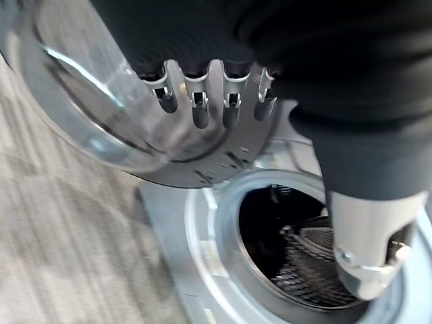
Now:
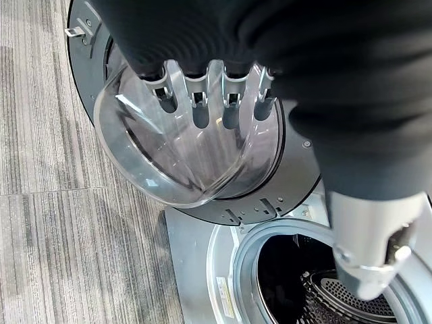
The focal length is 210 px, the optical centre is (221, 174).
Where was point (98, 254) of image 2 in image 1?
[74, 239]
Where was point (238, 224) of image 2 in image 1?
[209, 184]
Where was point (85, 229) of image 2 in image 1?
[53, 215]
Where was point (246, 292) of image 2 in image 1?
[229, 250]
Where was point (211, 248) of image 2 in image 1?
[190, 215]
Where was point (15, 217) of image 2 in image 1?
out of view
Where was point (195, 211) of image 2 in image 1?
[165, 179]
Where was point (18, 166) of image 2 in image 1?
out of view
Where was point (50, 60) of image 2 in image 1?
out of view
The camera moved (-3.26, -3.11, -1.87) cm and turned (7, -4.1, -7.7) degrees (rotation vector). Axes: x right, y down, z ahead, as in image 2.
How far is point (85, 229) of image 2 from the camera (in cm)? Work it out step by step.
Match in image 1: (53, 215)
Lens distortion: small
Corrected for the turn = (53, 215) rotated by (-7, 4.1, 7.7) degrees = (67, 218)
Shift in x = 67 - 85 = -18 px
Pixels from centre = 67 - 221 = -154 px
Depth = (focal length · move right - pixels from centre · move ahead) / shift = (210 · (-3.26) - (-154) · (-1.87)) / (-18) = (-684.6 - 287.98) / (-18) = -972.58 / (-18) = 54.0 cm
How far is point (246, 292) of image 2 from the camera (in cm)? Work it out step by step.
Match in image 1: (229, 250)
Lens distortion: small
Corrected for the turn = (229, 250) rotated by (-7, 4.1, 7.7) degrees = (232, 282)
Shift in x = 232 - 246 = -14 px
Pixels from centre = 232 - 221 = 11 px
Depth = (focal length · move right - pixels from centre · move ahead) / shift = (210 · (-3.26) - 11 · (-1.87)) / (-14) = (-684.6 - (-20.57)) / (-14) = -664.03 / (-14) = 47.4 cm
